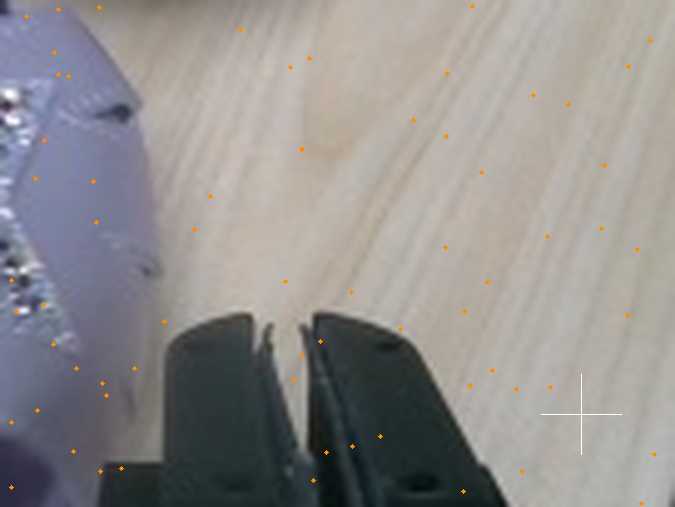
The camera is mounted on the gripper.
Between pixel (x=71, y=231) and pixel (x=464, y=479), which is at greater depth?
pixel (x=71, y=231)

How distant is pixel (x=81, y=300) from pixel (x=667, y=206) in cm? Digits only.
12

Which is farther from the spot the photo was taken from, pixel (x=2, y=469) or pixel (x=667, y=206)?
pixel (x=667, y=206)

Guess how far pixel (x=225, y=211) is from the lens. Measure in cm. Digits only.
17

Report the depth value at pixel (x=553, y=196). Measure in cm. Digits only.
19

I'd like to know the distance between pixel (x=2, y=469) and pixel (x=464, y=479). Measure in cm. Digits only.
5

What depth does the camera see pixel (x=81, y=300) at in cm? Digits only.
11

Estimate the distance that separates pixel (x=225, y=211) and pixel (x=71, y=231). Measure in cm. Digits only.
5

